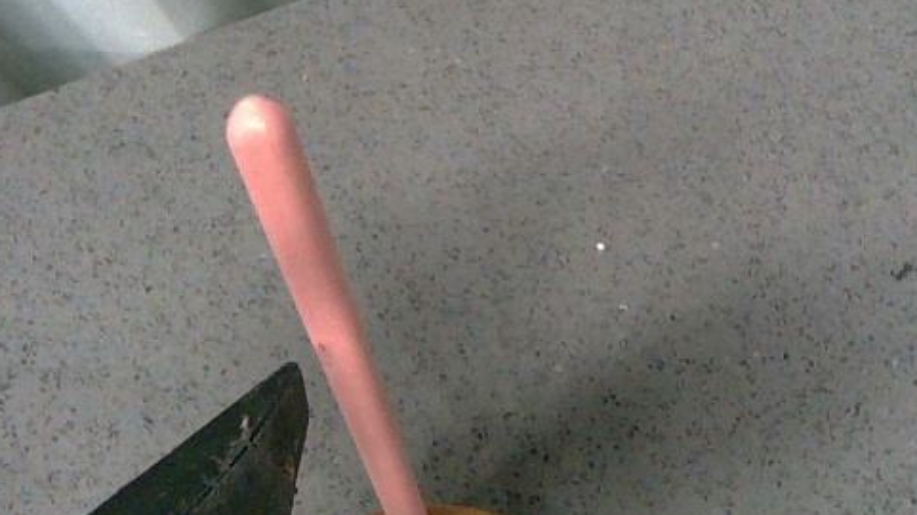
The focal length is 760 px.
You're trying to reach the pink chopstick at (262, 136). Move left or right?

left

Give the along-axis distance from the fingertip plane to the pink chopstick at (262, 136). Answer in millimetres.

6

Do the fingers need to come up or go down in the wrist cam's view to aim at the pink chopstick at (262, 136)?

up

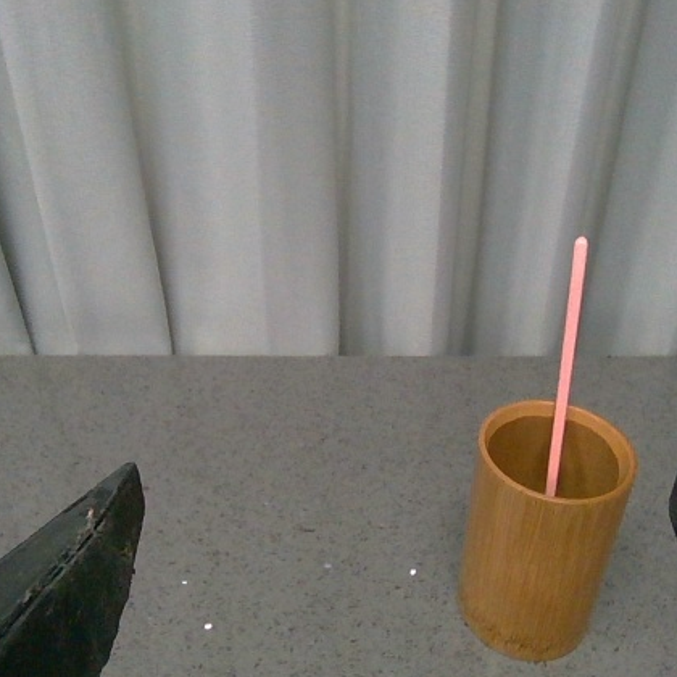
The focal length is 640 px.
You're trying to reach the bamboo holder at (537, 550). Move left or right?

right

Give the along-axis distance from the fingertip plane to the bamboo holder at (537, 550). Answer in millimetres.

152

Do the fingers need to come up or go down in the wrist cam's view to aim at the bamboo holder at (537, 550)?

down

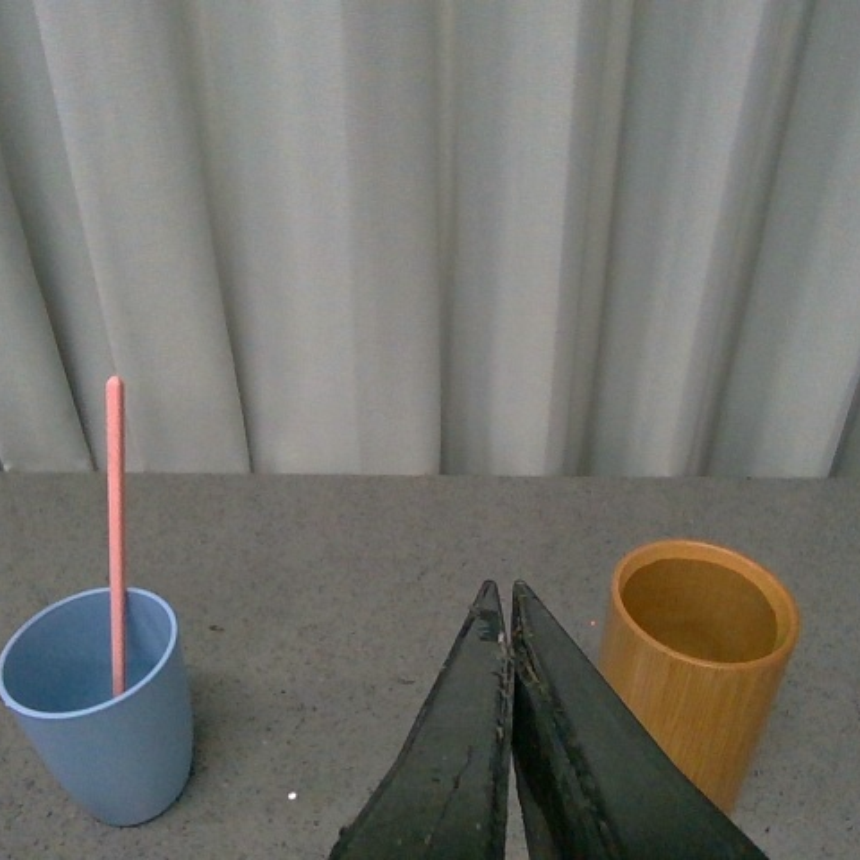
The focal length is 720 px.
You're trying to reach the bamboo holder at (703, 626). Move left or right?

right

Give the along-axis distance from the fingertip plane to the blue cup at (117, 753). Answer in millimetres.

126

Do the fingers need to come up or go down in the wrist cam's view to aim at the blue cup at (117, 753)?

down

